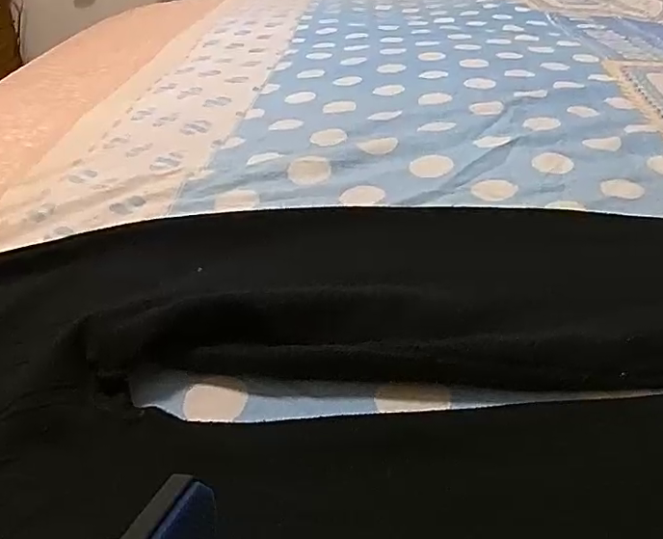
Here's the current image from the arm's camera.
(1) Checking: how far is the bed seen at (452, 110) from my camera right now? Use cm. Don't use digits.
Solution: Forty-nine centimetres
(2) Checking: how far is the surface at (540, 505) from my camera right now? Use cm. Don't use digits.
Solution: Nineteen centimetres
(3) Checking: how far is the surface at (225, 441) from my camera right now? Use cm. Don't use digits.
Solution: Twenty-three centimetres
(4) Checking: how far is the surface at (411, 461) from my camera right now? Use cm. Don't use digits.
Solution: Twenty-one centimetres
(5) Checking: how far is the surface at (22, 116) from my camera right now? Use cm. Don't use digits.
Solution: Sixty-eight centimetres
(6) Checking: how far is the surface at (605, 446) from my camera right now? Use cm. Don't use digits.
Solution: Twenty centimetres
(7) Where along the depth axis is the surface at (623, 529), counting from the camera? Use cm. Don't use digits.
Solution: Seventeen centimetres
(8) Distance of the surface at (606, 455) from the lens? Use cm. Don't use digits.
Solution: Twenty centimetres
